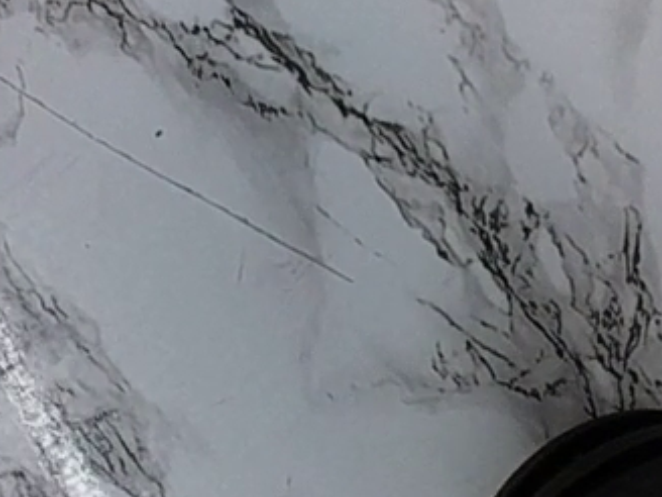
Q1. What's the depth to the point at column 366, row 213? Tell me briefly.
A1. About 0.185 m from the camera.

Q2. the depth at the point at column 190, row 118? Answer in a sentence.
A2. The camera is 0.190 m from the point at column 190, row 118.

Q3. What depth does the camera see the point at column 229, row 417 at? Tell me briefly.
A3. About 0.183 m.

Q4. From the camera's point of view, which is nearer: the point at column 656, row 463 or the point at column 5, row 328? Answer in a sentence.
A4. Pretty sure it's the point at column 656, row 463.

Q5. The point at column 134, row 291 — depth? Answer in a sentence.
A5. I'd estimate 0.187 m.

